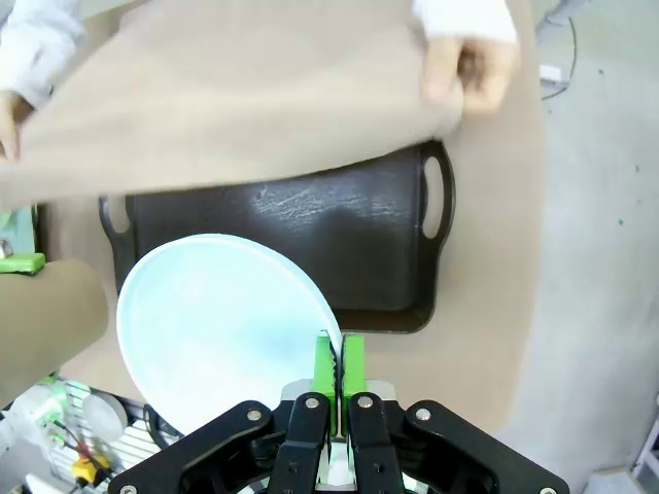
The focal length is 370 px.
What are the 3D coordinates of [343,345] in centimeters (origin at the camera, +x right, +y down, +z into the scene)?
(0.5, 3.6, 14.2)

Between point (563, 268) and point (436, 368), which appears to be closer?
point (436, 368)

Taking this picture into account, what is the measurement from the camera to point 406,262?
1.322 feet

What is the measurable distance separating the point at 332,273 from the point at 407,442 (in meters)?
0.32

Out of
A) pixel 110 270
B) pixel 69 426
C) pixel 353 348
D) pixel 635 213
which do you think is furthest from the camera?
pixel 635 213

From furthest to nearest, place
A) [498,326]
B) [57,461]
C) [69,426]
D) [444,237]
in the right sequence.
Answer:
[57,461] > [69,426] > [498,326] > [444,237]

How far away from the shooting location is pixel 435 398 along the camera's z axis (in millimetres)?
425

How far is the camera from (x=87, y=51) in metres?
0.42

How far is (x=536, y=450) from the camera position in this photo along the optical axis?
4.436ft

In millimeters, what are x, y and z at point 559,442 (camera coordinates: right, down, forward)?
(1045, 862, 1332)

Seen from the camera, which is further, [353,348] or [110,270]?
[110,270]

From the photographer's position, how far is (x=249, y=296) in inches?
6.29

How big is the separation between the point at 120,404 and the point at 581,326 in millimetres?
1561

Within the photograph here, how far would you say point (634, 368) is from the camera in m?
1.23

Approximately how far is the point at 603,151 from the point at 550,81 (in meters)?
0.34

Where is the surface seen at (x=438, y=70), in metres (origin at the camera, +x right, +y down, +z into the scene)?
(0.088, -0.150, 0.273)

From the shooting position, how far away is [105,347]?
0.48m

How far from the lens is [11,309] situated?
0.20 metres

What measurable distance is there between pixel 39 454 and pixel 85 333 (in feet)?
3.25

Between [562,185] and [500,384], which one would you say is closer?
[500,384]

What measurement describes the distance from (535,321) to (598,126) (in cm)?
80.9

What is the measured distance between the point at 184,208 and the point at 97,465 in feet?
2.40

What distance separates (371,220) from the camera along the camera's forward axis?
40.1 centimetres
